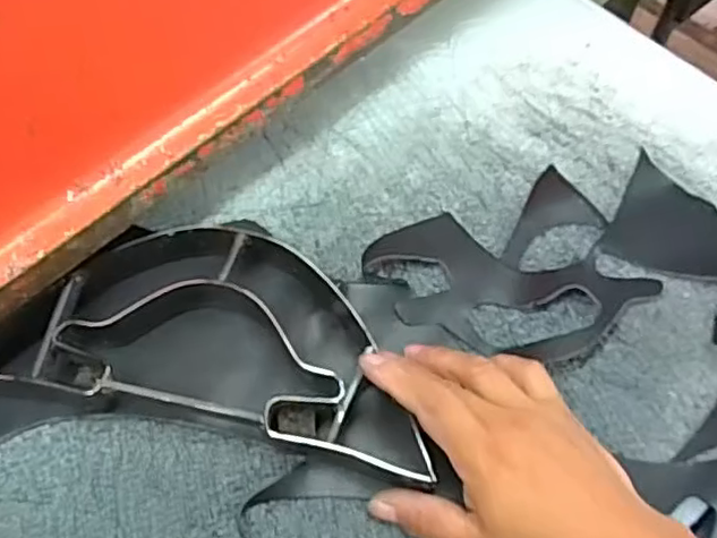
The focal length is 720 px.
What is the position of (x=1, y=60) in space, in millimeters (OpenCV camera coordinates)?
(-156, -90, 310)

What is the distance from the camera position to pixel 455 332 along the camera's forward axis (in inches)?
16.62

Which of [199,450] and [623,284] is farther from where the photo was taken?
[623,284]

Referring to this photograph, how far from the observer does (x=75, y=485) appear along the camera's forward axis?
0.379m

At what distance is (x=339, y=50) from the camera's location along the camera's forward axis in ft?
1.475

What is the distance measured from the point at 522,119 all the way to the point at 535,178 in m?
0.050

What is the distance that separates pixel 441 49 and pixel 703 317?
25.6 cm

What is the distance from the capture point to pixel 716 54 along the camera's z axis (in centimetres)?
176.8

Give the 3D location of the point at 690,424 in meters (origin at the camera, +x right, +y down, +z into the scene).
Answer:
(0.179, 0.085, 0.398)

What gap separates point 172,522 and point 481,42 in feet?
1.269

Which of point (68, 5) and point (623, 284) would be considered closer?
point (68, 5)

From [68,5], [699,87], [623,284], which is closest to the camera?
[68,5]

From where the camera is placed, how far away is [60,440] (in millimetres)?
390

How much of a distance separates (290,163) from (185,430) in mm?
191

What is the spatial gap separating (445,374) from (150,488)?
172mm

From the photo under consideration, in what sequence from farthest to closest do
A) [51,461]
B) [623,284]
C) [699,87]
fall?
1. [699,87]
2. [623,284]
3. [51,461]

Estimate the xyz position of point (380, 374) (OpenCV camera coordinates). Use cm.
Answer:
(1.0, 5.3, 35.3)

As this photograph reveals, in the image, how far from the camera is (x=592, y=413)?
403 millimetres

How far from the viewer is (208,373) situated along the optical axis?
411 millimetres

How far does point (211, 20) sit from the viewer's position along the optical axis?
0.379 meters

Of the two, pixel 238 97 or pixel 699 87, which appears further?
pixel 699 87

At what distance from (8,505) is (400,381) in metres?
0.224

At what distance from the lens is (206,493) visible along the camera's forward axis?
0.378m
